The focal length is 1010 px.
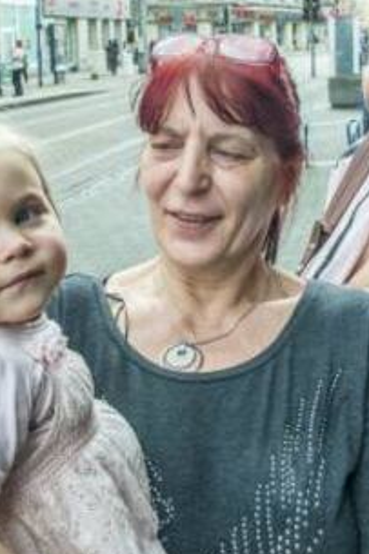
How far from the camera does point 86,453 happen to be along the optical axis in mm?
1383

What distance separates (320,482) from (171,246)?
0.43 m

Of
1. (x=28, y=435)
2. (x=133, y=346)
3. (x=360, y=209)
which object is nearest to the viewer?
(x=28, y=435)

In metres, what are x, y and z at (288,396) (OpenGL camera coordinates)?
(0.15, -0.18, -1.50)

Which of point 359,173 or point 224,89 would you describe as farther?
point 359,173

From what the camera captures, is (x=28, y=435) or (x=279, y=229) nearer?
(x=28, y=435)

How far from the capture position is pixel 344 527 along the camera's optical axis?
147 cm

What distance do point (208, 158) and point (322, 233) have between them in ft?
2.43

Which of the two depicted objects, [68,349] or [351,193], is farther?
[351,193]

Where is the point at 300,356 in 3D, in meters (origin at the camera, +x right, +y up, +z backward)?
(0.17, -0.12, -1.52)

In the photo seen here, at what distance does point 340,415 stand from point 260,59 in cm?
55

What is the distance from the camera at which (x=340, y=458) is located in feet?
4.82

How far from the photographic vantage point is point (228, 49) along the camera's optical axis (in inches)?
61.5

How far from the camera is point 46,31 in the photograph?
43.6 m

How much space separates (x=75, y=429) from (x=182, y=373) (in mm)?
222

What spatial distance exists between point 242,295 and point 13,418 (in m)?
0.49

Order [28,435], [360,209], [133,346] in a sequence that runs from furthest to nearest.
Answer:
[360,209], [133,346], [28,435]

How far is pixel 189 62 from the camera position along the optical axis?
1554 mm

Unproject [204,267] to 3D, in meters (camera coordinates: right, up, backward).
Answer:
(0.03, 0.01, -1.60)

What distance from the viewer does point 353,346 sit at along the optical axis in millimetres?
1515

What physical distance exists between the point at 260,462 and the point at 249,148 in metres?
0.47

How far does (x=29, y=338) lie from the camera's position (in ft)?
4.63

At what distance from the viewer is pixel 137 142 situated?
61.5 feet
